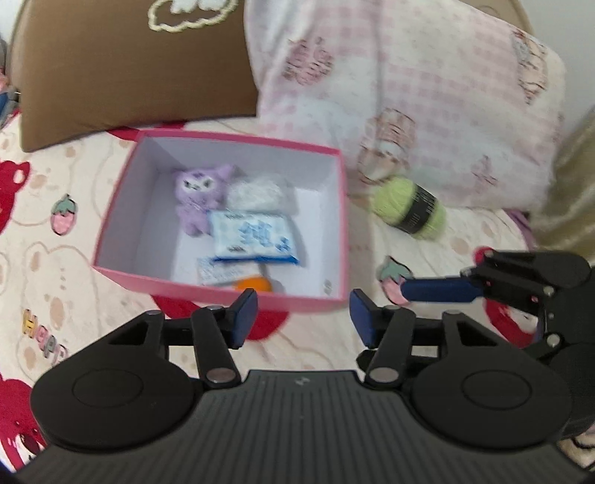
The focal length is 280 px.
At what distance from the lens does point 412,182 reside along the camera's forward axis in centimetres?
41.1

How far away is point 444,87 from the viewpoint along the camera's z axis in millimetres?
357

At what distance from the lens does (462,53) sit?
0.32m

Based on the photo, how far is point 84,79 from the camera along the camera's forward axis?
1.105ft

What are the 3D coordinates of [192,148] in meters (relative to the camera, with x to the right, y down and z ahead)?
(-0.155, -0.118, 0.367)

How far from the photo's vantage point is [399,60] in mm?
340

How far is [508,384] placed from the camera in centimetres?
4.7

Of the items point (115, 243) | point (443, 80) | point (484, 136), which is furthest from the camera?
point (484, 136)

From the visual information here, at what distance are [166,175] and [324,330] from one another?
34.9 cm

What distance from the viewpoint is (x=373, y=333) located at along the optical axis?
10.0cm

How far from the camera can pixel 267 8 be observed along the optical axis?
30.0cm

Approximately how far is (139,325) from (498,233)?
63.0cm

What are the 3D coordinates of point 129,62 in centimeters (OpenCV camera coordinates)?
(-29.3, -28.7, 34.4)

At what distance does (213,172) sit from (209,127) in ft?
0.44

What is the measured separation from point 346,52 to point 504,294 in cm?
35.5

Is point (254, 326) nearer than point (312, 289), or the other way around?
point (254, 326)
